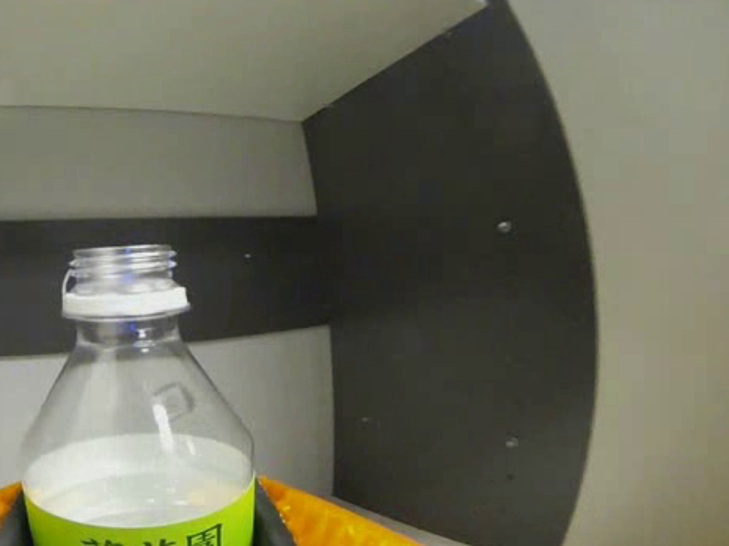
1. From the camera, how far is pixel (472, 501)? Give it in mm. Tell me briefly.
Its depth is about 345 millimeters.
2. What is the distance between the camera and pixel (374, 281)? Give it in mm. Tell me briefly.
Close to 431 millimeters.
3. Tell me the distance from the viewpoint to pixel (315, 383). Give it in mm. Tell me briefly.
Looks like 462 millimeters.
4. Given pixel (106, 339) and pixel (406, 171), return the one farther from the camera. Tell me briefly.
I think pixel (406, 171).
